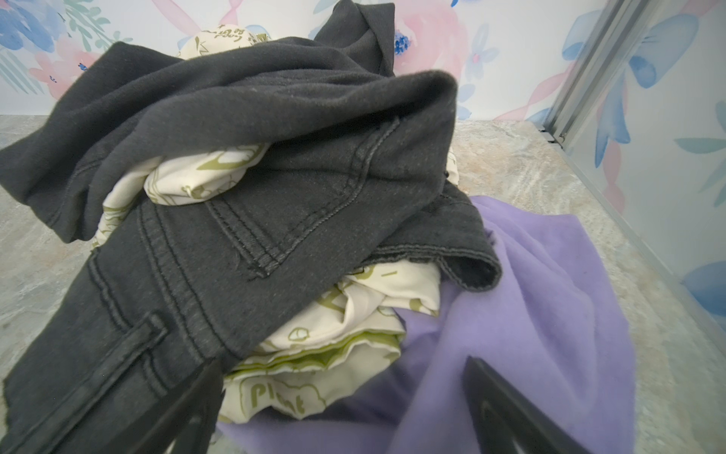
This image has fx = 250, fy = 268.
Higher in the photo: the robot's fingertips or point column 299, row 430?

The robot's fingertips are higher in the photo.

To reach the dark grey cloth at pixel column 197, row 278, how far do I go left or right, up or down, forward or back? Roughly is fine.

I'd say 6 cm to the left, 2 cm up and 3 cm forward.

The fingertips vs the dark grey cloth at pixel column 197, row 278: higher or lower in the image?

In the image, the fingertips appear lower than the dark grey cloth at pixel column 197, row 278.

